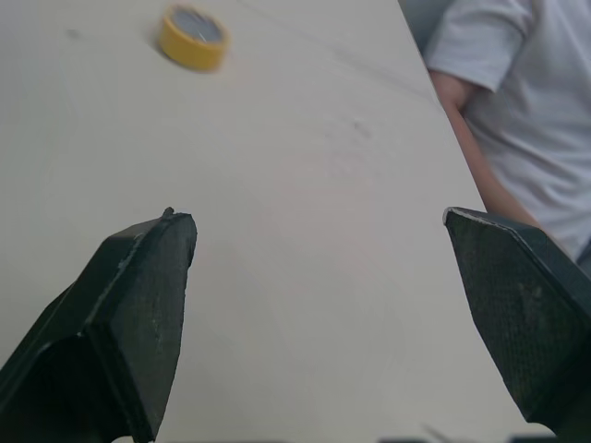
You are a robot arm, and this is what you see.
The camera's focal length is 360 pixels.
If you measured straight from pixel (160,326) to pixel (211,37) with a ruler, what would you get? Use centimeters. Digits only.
24.0

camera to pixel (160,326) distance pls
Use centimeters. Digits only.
7.1

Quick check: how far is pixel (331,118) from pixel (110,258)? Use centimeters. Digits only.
27.1

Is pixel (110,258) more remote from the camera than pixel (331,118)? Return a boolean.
false

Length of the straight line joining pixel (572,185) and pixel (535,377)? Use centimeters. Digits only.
75.6

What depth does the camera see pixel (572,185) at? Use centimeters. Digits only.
65.5

